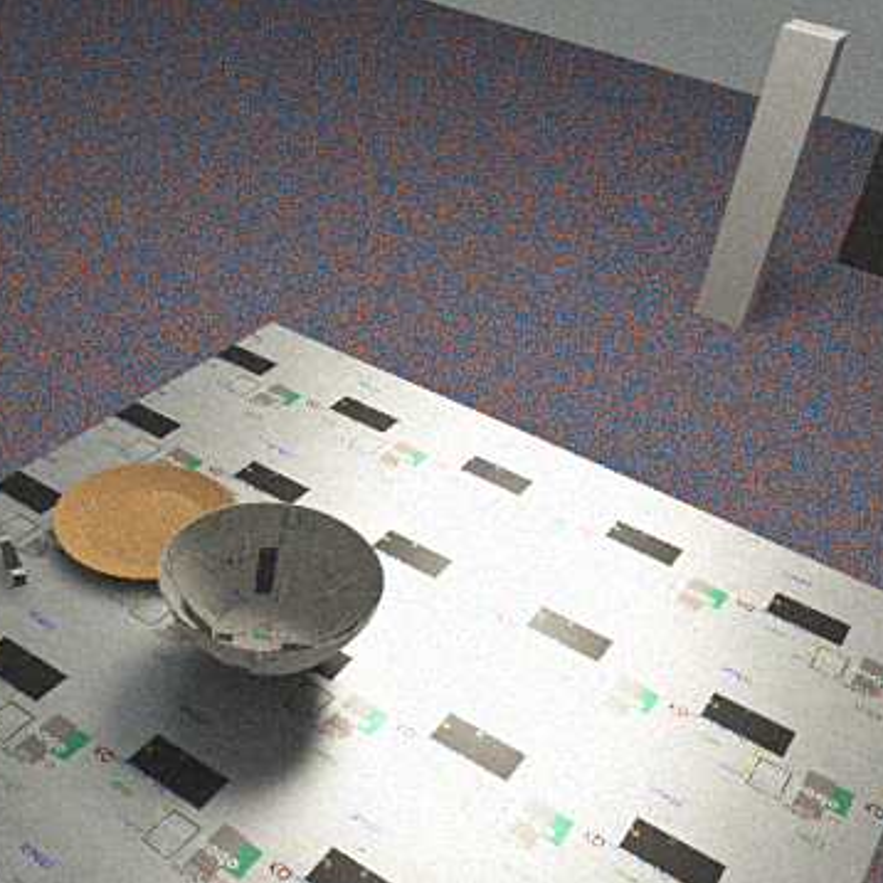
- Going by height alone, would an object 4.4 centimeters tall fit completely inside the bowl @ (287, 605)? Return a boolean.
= true
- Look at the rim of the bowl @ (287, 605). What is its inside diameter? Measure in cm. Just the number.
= 17.9
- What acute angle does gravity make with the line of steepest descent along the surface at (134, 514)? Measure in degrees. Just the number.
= 90
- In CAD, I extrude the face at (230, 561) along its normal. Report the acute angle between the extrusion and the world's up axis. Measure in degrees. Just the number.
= 54
